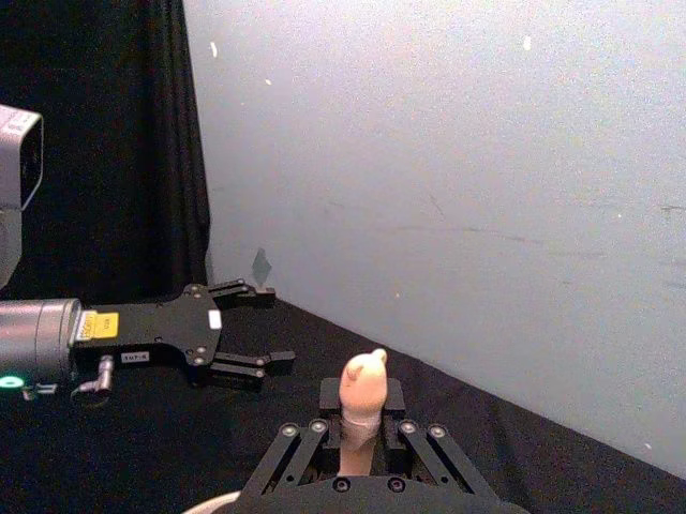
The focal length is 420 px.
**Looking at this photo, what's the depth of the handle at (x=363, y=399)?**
The depth is 13.6 centimeters.

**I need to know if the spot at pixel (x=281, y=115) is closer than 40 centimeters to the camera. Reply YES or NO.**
NO

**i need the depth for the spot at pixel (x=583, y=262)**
The camera is 38.2 centimeters from the spot at pixel (x=583, y=262).

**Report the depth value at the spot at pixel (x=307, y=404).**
Around 45.0 centimeters.

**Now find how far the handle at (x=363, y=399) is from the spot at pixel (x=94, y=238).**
87.4 centimeters or so.

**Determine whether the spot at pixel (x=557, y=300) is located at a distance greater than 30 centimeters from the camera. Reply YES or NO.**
YES

